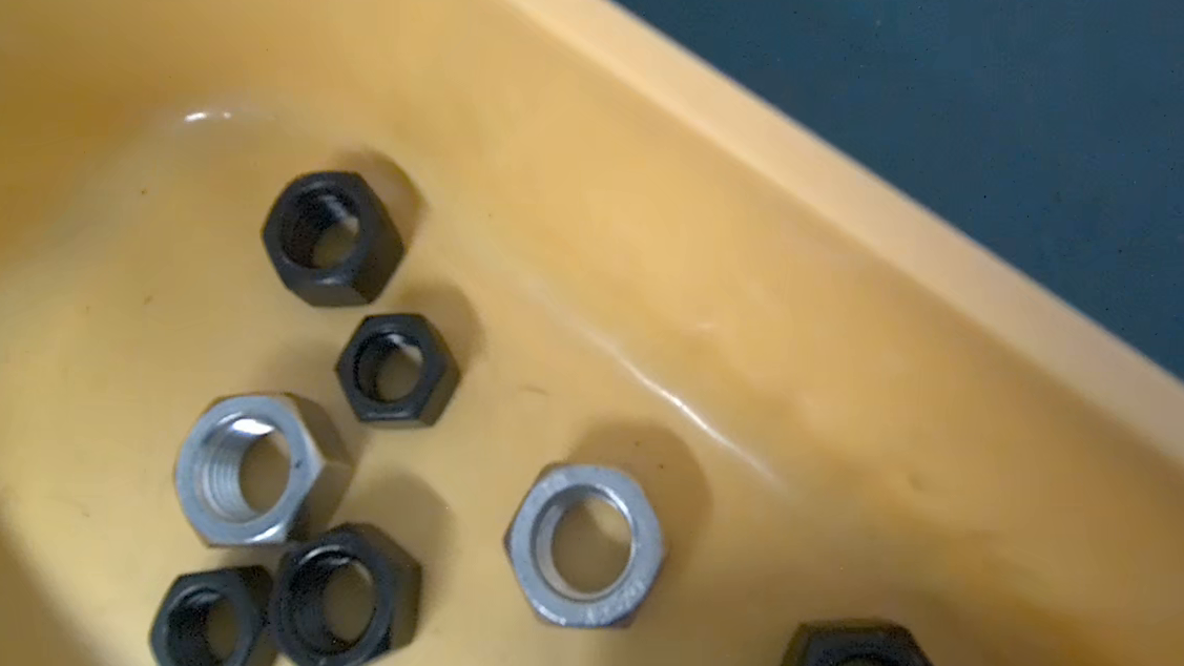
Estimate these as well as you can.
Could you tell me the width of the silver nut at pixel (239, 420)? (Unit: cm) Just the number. 2.8
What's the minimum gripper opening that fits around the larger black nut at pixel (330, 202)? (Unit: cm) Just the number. 2.2
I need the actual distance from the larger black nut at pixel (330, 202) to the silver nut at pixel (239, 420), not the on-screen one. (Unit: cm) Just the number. 4.0
